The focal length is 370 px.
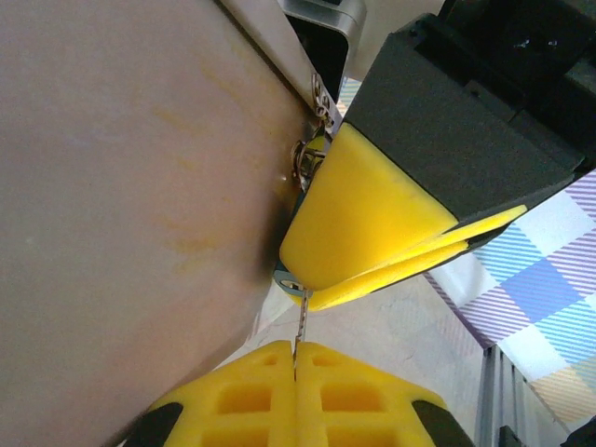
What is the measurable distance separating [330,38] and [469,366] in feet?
1.832

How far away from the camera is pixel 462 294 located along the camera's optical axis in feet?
2.278

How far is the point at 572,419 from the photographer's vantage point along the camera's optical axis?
640 mm

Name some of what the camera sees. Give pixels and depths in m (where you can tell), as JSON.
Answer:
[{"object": "padlock", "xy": [285, 276], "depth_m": 0.103}, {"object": "pale shackle", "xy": [304, 161], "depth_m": 0.102}, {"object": "key", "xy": [304, 321]}]

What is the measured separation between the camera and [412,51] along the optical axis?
0.095m

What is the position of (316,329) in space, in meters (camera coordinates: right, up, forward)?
(0.023, -0.104, 0.363)

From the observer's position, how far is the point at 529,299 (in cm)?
64.0

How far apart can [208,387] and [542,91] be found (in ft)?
0.351

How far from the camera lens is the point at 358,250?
0.087 metres

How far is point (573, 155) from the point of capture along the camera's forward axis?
0.093 metres

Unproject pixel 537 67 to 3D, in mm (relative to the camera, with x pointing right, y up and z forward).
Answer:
(63, 40, 93)

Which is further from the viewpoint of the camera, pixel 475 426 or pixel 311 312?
pixel 475 426

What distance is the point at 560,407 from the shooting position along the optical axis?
0.646m

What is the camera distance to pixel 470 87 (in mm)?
96

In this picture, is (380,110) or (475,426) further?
(475,426)

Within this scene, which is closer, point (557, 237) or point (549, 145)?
point (549, 145)

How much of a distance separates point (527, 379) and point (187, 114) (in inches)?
31.86

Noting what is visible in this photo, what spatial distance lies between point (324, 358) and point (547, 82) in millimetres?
89
